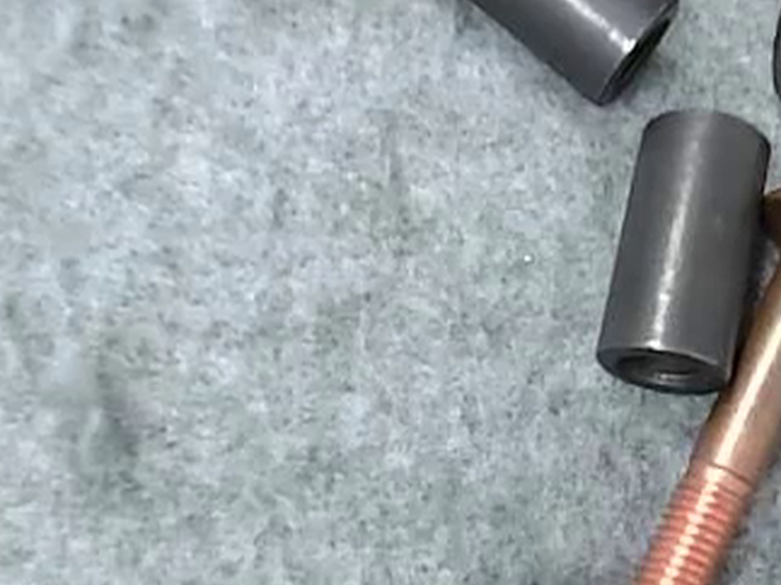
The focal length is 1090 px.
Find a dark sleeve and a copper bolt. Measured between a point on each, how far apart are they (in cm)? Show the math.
Dark sleeve: pixel (687, 247), depth ≈ 13.8 cm
Copper bolt: pixel (765, 412), depth ≈ 14.4 cm
Offset in the image plane ≈ 2.3 cm
Depth offset = 14.4 − 13.8 = 0.6 cm
Straight-line distance = √(offset in the image plane² + depth offset²) = √(2.3² + 0.6²) = 2.4 cm
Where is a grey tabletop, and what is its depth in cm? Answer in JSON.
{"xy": [85, 315], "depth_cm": 14.9}
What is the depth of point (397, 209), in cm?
15.5
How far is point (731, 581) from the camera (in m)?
0.149
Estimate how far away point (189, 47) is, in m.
0.157
